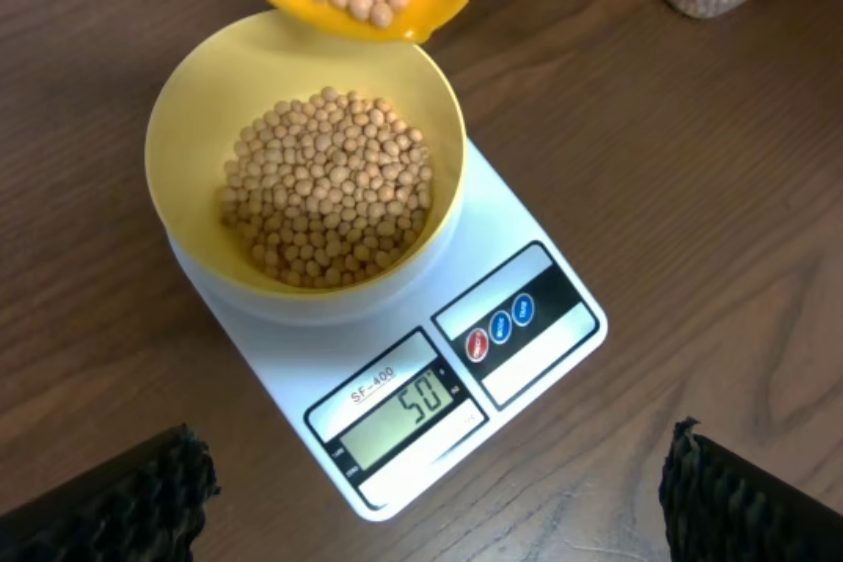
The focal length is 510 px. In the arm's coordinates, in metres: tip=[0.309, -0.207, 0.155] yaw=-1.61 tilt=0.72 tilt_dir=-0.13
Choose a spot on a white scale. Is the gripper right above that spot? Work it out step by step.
White scale: at (397, 385)
Spot straight below the gripper: (414, 437)
Gap right in the image ~ -0.009 m
Gap up in the image ~ 0.024 m
Image right, in the arm's axes = (cos(yaw), sin(yaw)) = (cos(-1.61), sin(-1.61)) = (-0.039, -0.999)
Image up, in the arm's axes = (-sin(yaw), cos(yaw)) = (0.999, -0.039)
Move = gap right * image right + gap up * image up = -0.009 * (-0.039, -0.999) + 0.024 * (0.999, -0.039) = (0.024, 0.008) m
New position = tip + move = (0.309, -0.207) + (0.024, 0.008) = (0.333, -0.199) m
Distance to move = sqrt(0.024**2 + 0.008**2) = 0.025 m
Lined up (within 0.02 m)? 0.025 >= 0.02, so no
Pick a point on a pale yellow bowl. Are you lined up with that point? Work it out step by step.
Pale yellow bowl: at (269, 60)
Spot straight below the gripper: (414, 437)
Gap right in the image ~ -0.067 m
Gap up in the image ~ 0.153 m
Image right, in the arm's axes = (cos(yaw), sin(yaw)) = (cos(-1.61), sin(-1.61)) = (-0.039, -0.999)
Image up, in the arm's axes = (-sin(yaw), cos(yaw)) = (0.999, -0.039)
Move = gap right * image right + gap up * image up = -0.067 * (-0.039, -0.999) + 0.153 * (0.999, -0.039) = (0.155, 0.061) m
New position = tip + move = (0.309, -0.207) + (0.155, 0.061) = (0.464, -0.146) m
Distance to move = sqrt(0.155**2 + 0.061**2) = 0.167 m
Lined up (within 0.02 m)? 0.167 >= 0.02, so no
